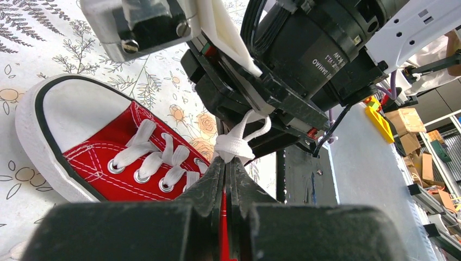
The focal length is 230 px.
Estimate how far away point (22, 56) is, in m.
0.18
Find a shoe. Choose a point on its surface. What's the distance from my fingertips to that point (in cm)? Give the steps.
Where the fingertips would meet: at (228, 162), depth: about 14.9 cm
Shoe: at (107, 154), depth: about 14.4 cm
Forward = object depth - fingertip depth = 14.4 - 14.9 = -0.5 cm
Right of the fingertips: about -7.4 cm
Down from the fingertips: about -0.5 cm
Straight-line distance = sqrt(forward^2 + right^2 + down^2) = sqrt((-0.5)^2 + (-7.4)^2 + (-0.5)^2) = 7.4 cm
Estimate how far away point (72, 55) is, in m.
0.21
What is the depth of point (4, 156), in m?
0.15
